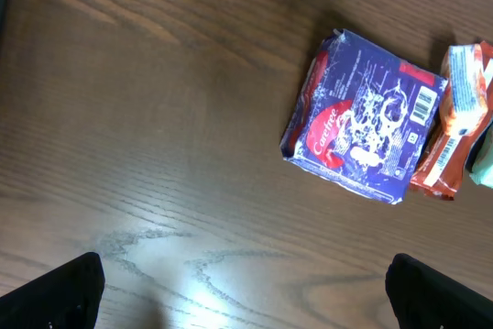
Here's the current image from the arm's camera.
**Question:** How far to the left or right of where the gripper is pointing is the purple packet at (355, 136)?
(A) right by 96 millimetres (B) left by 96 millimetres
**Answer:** (A) right by 96 millimetres

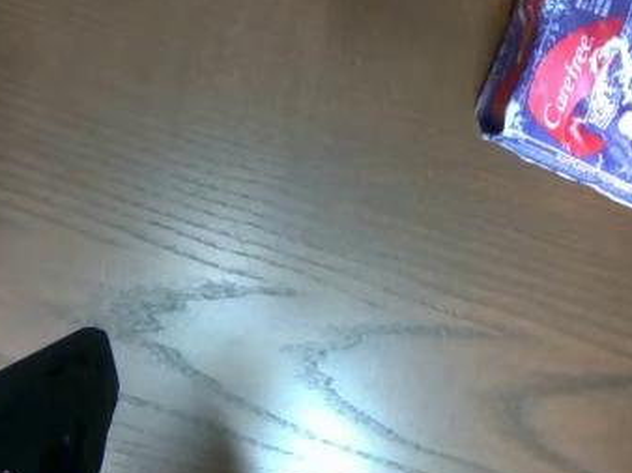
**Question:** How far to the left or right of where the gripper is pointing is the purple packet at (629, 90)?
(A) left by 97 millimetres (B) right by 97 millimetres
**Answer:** (B) right by 97 millimetres

